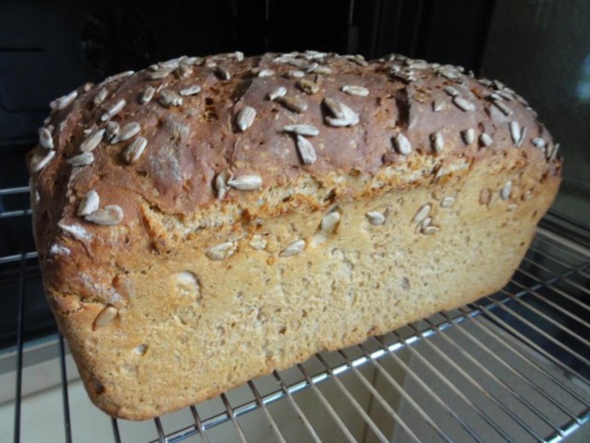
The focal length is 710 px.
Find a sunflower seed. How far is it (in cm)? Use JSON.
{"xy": [106, 215], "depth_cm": 22.9}
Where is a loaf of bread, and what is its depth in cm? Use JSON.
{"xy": [271, 212], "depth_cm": 25.1}
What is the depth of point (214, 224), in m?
0.243
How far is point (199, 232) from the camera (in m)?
0.242
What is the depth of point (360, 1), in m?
0.337
